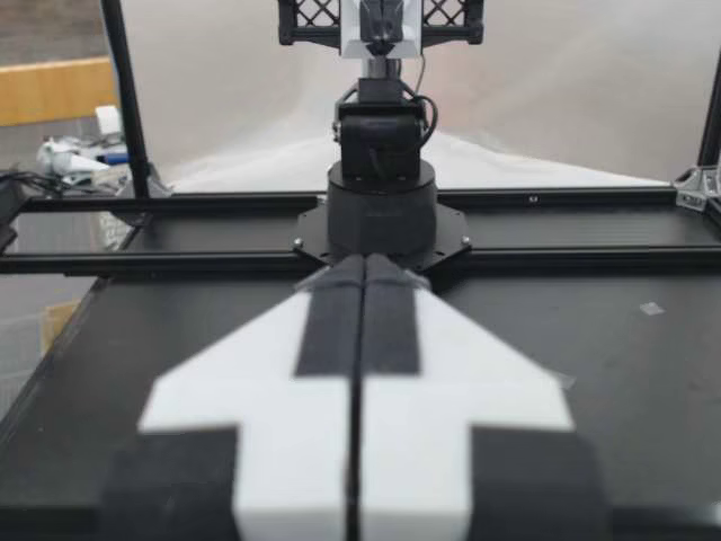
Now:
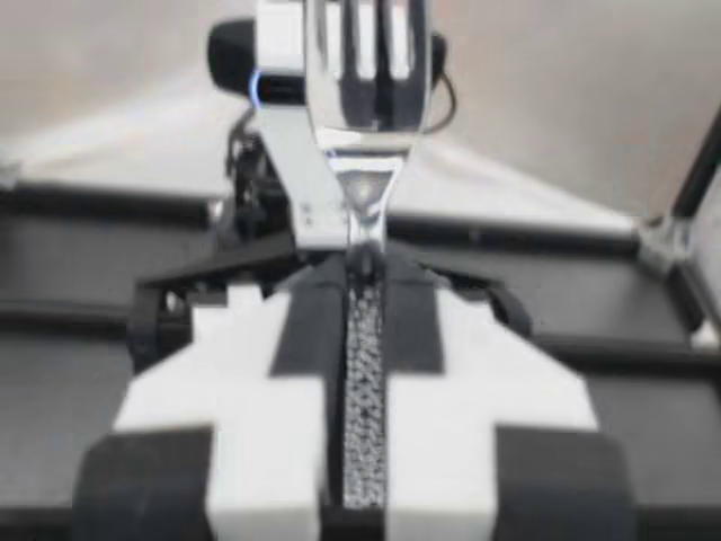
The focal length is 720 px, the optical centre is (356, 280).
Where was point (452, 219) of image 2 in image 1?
[513, 188]
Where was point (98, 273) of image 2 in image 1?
[240, 241]
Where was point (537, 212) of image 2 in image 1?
[585, 183]
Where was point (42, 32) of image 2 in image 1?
[191, 82]
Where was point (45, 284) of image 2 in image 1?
[203, 248]
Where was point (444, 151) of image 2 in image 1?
[502, 154]
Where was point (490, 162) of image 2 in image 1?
[542, 158]
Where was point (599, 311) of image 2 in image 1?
[645, 237]
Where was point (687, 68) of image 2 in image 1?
[685, 43]
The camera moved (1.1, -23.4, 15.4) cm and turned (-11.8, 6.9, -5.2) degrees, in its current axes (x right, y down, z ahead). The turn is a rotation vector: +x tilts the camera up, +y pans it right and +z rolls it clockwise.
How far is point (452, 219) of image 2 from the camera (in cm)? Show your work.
In image 1: (513, 188)
Lens distortion: small
With the camera's turn undone = (513, 188) rotated by (11.8, -6.9, 5.2) degrees = (444, 46)
Shift in y = 46 − 219 = -173 px
Pixels from centre = 46 − 280 = -234 px
Depth = (focal length × move down − pixels from centre × move ahead) / shift = (720 × (-23.4) − (-234) × 15.4) / (-173) = (-16848 − (-3603.6)) / (-173) = -13244.4 / (-173) = 76.6 cm
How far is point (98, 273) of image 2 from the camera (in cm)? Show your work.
In image 1: (240, 241)
Lens distortion: small
With the camera's turn undone = (240, 241) rotated by (11.8, -6.9, 5.2) degrees = (154, 70)
Shift in y = 70 − 273 = -203 px
Pixels from centre = 70 − 280 = -210 px
Depth = (focal length × move down − pixels from centre × move ahead) / shift = (720 × (-23.4) − (-210) × 15.4) / (-203) = (-16848 − (-3234)) / (-203) = -13614 / (-203) = 67.1 cm
